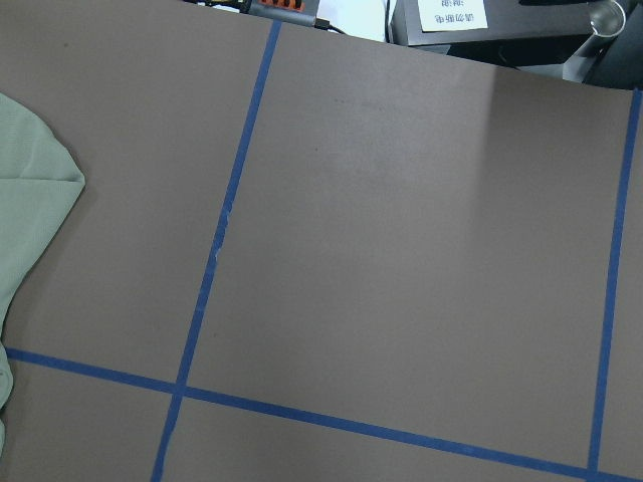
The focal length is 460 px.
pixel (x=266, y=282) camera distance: 46.2 centimeters
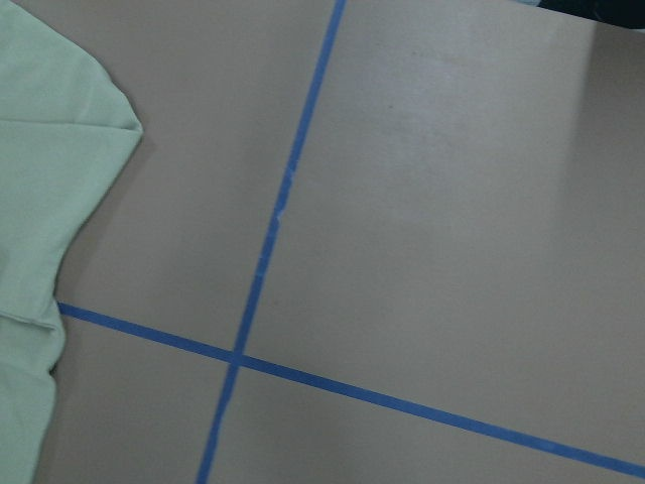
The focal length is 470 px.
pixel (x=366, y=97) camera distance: 44.8 centimeters
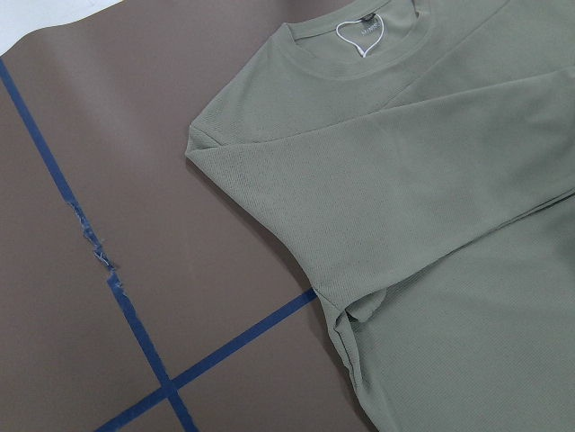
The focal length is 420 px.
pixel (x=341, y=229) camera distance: 40.5 centimeters
